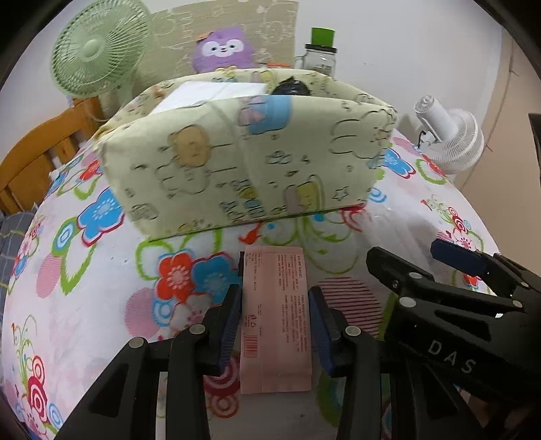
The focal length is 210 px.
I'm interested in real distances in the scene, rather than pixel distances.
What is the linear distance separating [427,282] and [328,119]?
3.86 inches

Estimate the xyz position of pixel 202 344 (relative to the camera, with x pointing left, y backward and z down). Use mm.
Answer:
(27, -70, 42)

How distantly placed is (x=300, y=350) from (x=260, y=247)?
0.070 metres

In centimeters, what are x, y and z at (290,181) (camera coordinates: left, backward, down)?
(-1.2, -13.3, -3.6)

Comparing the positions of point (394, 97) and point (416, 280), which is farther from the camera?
point (394, 97)

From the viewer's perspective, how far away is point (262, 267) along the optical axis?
0.418 feet

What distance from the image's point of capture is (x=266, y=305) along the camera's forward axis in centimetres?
11.3

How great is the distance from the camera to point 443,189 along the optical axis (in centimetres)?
21.8

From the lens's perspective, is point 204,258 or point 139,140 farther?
point 204,258

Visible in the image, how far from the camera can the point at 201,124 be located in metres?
0.083

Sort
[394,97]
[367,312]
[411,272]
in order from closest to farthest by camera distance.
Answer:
[411,272], [367,312], [394,97]

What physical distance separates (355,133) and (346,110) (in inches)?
0.73

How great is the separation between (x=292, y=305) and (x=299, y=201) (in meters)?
0.075

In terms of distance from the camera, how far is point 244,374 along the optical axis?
0.304 ft

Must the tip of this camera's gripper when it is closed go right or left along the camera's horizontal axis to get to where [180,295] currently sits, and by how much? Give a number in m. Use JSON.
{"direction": "left", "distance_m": 0.062}

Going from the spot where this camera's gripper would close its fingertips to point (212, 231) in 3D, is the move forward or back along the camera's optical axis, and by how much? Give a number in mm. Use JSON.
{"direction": "forward", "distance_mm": 28}

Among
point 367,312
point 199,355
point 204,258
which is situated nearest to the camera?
point 199,355

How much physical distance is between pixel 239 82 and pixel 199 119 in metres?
0.154

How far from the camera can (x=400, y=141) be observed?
0.968 ft

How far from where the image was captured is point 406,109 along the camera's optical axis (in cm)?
54.7

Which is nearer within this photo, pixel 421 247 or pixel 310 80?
pixel 421 247

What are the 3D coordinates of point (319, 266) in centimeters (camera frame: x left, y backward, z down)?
(-3.3, -14.3, 2.1)

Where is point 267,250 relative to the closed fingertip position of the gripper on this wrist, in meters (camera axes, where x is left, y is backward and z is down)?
(0.003, -0.005, -0.026)

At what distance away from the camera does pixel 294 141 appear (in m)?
0.107

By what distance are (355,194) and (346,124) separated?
6.7 cm

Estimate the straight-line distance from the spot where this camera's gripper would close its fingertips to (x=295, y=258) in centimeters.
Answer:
2.5

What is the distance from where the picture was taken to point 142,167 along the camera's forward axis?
0.292 ft
